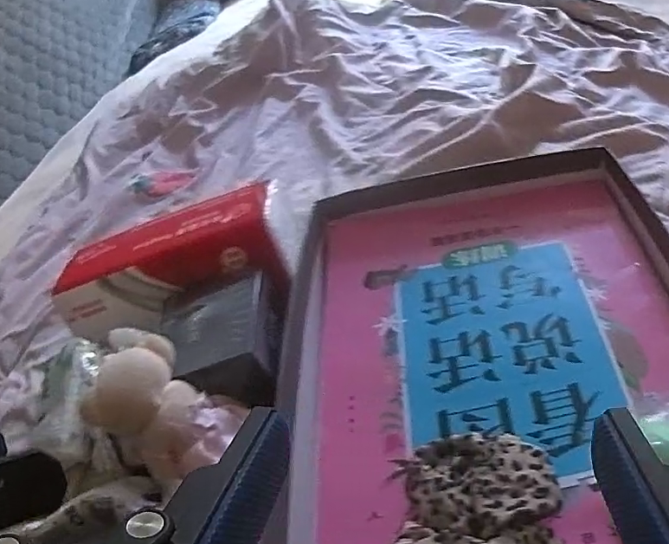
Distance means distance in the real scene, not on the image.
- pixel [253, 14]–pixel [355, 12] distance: 61.1cm.
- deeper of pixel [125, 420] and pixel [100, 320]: Pixel [100, 320].
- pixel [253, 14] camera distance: 135.2cm.
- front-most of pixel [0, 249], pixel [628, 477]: Pixel [628, 477].
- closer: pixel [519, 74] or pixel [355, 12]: Pixel [519, 74].
